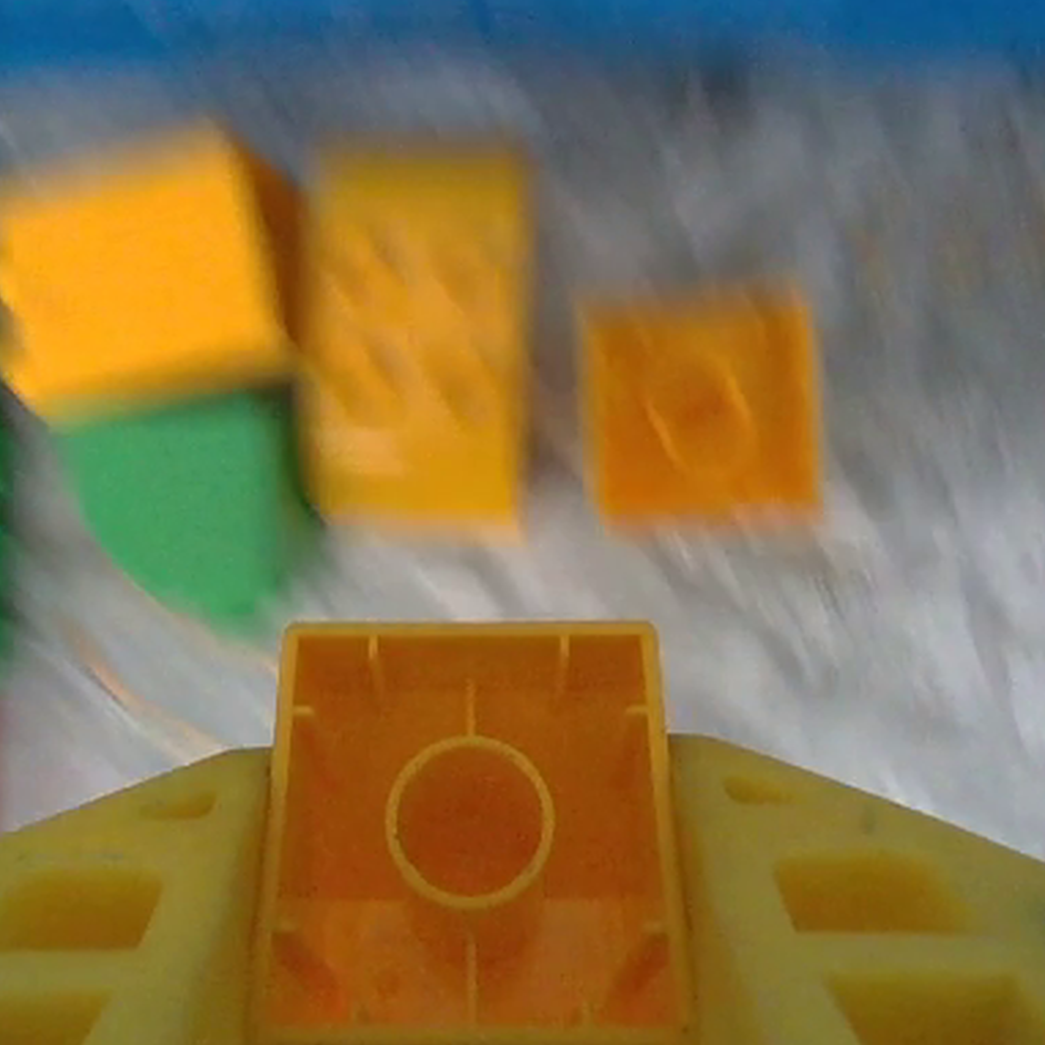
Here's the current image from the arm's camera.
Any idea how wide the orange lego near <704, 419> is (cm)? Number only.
3.2
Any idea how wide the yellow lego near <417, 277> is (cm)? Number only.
3.3
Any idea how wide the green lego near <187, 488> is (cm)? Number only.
2.9
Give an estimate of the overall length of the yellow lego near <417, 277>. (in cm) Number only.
5.8
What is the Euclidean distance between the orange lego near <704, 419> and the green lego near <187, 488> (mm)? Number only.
74
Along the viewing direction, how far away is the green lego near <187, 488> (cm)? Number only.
15.1
